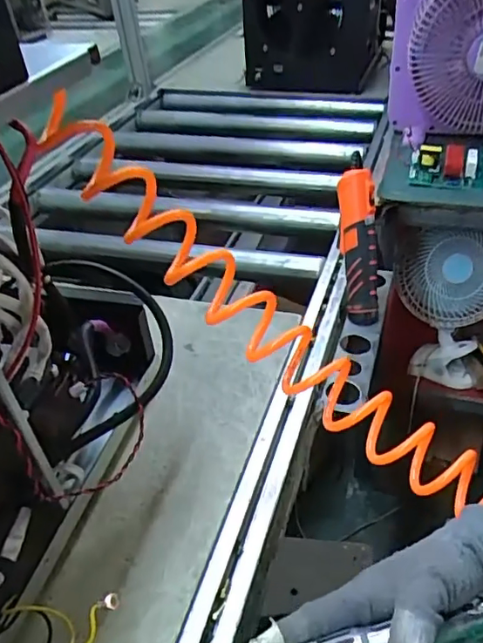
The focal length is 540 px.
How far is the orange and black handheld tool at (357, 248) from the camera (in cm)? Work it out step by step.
Opposite edges: (355, 151), (366, 326)
Real size parallel to the image plane ≈ 22.7 cm
Size in the image = √((366 − 355)² + (326 − 151)²) = 175 px
Distance from the camera = focal length × real size / size in the image = 540 × 22.7 / 175 = 70.0 cm
